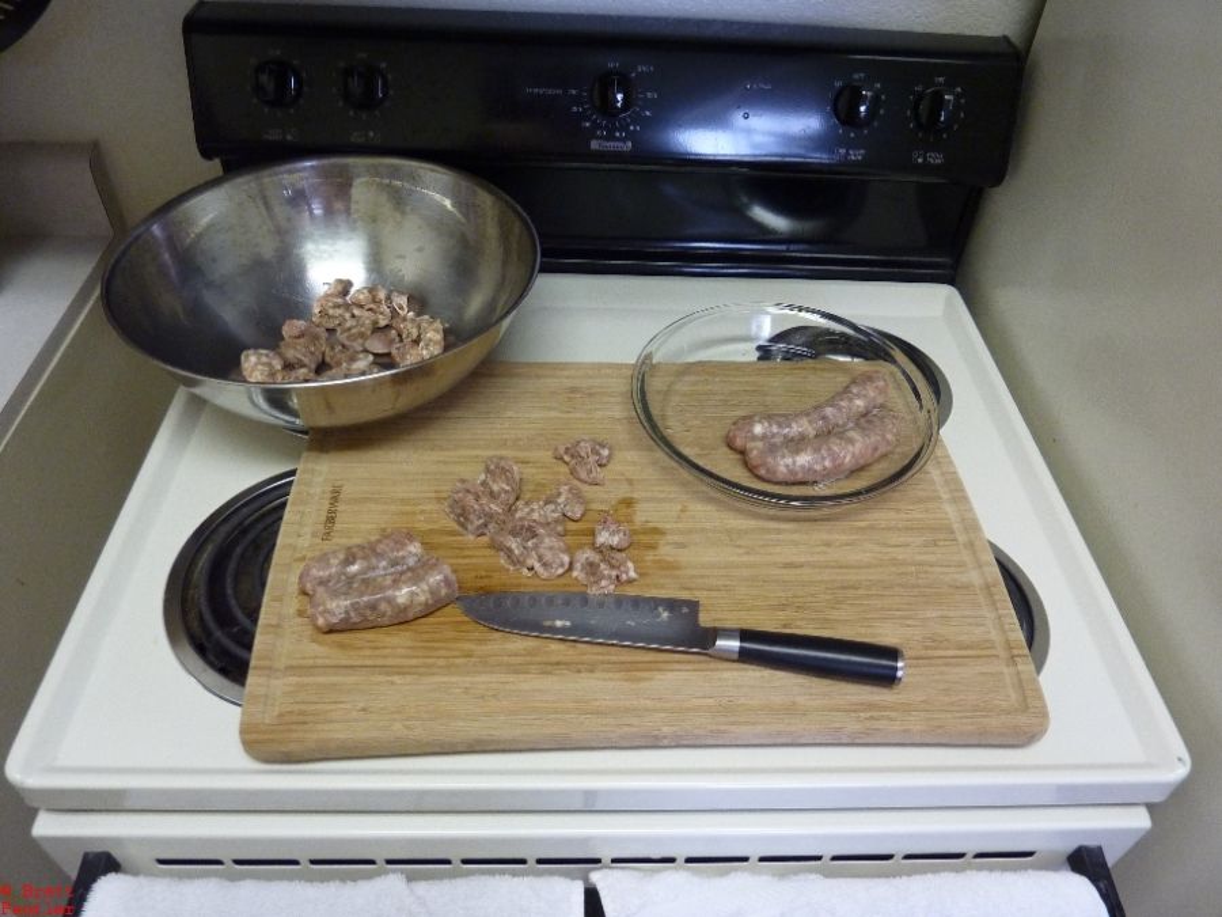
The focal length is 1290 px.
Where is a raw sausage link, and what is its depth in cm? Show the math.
Location: (824, 451)
Edges: (751, 472), (898, 432)
Size in the image = sqrt((898 - 751)**2 + (472 - 432)**2) = 152 px
True size ~ 12.2 cm
Distance from the camera = focal length * true size / size in the image = 1290 * 12.2 / 152 = 103.5 cm
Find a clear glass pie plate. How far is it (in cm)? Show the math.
Location: (774, 385)
Edges: (633, 374), (937, 428)
Size in the image = sqrt((937 - 633)**2 + (428 - 374)**2) = 309 px
True size ~ 27.1 cm
Distance from the camera = focal length * true size / size in the image = 1290 * 27.1 / 309 = 113.1 cm
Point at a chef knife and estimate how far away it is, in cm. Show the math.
Location: (678, 633)
Edges: (458, 601), (902, 666)
Size in the image = sqrt((902 - 458)**2 + (666 - 601)**2) = 449 px
True size ~ 31.8 cm
Distance from the camera = focal length * true size / size in the image = 1290 * 31.8 / 449 = 91.4 cm
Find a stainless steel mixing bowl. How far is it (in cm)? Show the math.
Location: (289, 262)
Edges: (102, 299), (538, 250)
Size in the image = sqrt((538 - 102)**2 + (299 - 250)**2) = 439 px
True size ~ 38.0 cm
Distance from the camera = focal length * true size / size in the image = 1290 * 38.0 / 439 = 111.7 cm
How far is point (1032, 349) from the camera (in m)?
1.150
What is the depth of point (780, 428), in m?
1.059
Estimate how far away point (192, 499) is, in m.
1.025
